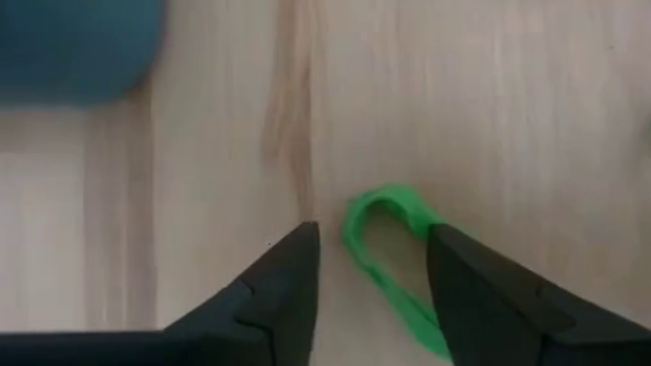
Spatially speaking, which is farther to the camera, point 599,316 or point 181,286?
point 181,286

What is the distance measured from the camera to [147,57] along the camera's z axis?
0.352 feet

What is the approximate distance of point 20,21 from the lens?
7.4 centimetres

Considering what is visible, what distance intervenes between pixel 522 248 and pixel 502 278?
0.071ft

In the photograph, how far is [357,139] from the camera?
99 mm

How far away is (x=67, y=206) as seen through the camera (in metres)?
0.117

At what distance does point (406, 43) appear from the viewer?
9.5cm

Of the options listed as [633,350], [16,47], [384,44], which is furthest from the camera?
[384,44]

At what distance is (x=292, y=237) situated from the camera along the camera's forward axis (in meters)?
0.095

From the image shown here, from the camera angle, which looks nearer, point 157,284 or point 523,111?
point 523,111

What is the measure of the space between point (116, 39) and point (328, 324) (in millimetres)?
81

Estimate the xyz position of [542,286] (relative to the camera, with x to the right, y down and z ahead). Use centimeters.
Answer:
(3.7, 1.8, 7.3)

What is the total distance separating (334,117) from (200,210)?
1.62 inches

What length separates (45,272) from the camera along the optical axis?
0.394ft

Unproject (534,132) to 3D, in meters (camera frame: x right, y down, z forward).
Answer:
(0.045, -0.011, 0.091)

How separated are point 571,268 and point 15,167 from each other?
0.470 feet

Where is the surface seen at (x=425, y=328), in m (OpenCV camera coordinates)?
(0.023, 0.033, 0.099)

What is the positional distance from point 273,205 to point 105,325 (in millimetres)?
58

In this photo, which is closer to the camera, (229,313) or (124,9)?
(229,313)

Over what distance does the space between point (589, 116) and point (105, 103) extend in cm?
11.4

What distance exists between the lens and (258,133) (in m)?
0.104

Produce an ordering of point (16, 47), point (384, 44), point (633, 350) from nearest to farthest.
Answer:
point (633, 350) → point (16, 47) → point (384, 44)

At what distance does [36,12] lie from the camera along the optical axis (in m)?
0.076
